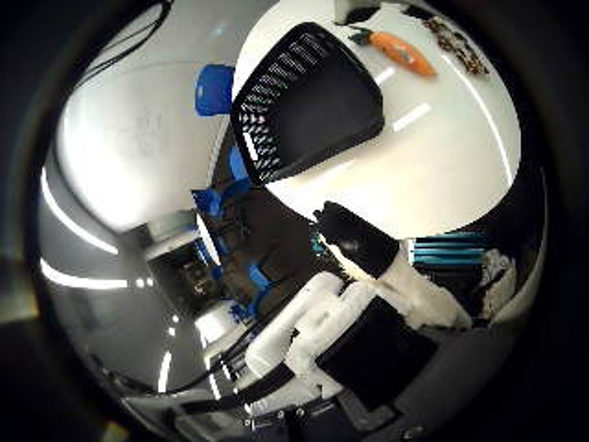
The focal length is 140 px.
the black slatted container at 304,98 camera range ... 0.32m
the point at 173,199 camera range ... 3.19m
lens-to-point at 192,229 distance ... 4.92m
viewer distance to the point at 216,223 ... 4.03m
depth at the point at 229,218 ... 3.01m
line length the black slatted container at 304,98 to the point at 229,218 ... 3.08m
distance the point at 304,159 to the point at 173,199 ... 4.50m
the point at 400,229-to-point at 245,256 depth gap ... 3.05m
